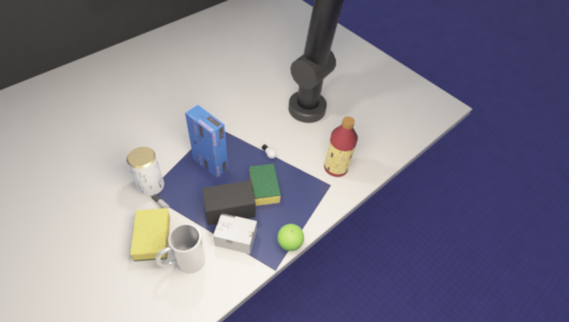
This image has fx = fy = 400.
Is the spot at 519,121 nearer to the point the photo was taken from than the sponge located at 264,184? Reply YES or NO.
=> NO.
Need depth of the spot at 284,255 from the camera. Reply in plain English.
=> The spot at 284,255 sits about 934 mm away.
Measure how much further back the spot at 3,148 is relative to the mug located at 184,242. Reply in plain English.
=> The spot at 3,148 is farther by 171 mm.
